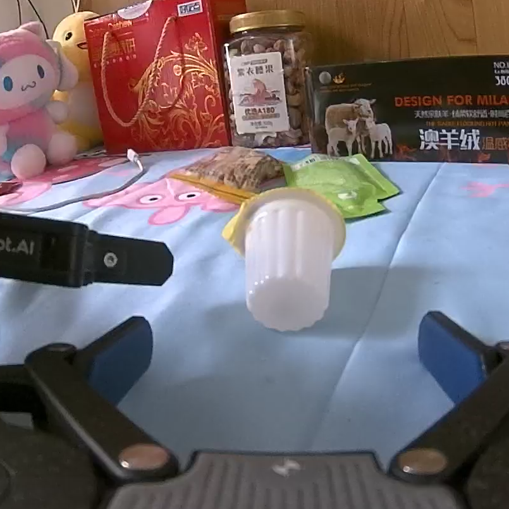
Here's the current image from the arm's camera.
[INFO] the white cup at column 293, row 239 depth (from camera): 0.17 m
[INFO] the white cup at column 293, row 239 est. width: 0.03 m
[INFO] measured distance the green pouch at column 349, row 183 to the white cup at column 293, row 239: 0.14 m
